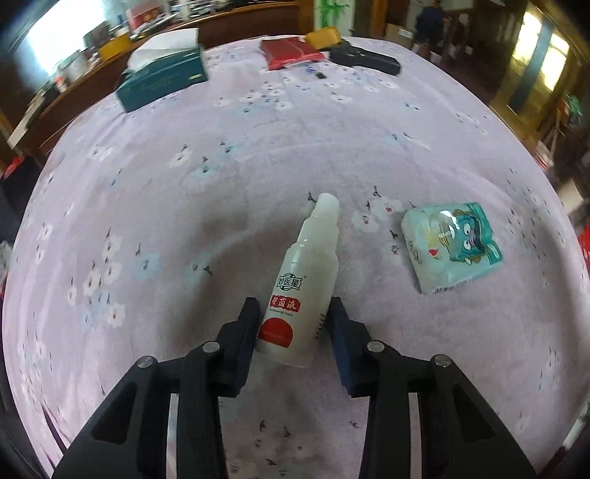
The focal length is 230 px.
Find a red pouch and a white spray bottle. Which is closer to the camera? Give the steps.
Red pouch: at (291, 53), depth ≈ 25.6 cm
White spray bottle: at (305, 279), depth ≈ 10.5 cm
Depths: 10.5 < 25.6
Closer to the camera: white spray bottle
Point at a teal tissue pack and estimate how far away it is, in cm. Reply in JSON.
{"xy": [452, 246], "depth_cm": 11.9}
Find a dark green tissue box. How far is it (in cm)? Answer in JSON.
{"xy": [162, 77], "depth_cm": 21.9}
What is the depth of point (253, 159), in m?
0.175
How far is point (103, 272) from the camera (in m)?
0.137
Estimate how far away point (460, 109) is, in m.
0.223
